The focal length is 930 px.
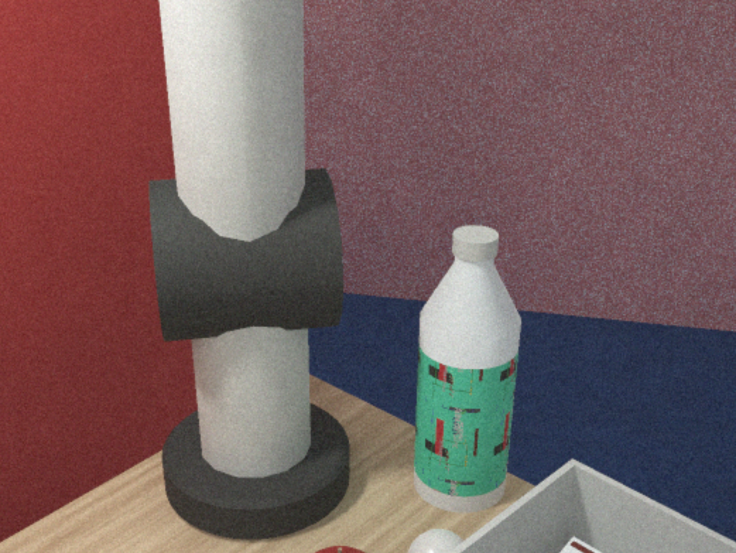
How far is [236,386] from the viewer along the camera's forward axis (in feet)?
2.068

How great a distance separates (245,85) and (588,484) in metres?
0.335

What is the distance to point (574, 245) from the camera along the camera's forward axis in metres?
2.837

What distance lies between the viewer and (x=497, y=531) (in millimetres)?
569

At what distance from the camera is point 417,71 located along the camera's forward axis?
2.700 meters

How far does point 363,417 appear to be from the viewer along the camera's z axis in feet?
2.601

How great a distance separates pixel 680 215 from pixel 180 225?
2388mm

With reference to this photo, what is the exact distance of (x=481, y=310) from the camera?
623mm

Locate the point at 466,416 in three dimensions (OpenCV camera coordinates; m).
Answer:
(0.068, 0.097, 0.649)

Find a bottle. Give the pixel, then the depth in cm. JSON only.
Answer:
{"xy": [466, 379], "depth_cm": 63.5}

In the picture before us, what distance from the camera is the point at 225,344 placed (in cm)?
61.6

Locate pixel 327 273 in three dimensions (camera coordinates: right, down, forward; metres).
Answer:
(-0.026, -0.002, 0.591)

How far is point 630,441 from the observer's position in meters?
2.353

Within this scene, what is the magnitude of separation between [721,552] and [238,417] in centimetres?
31.6
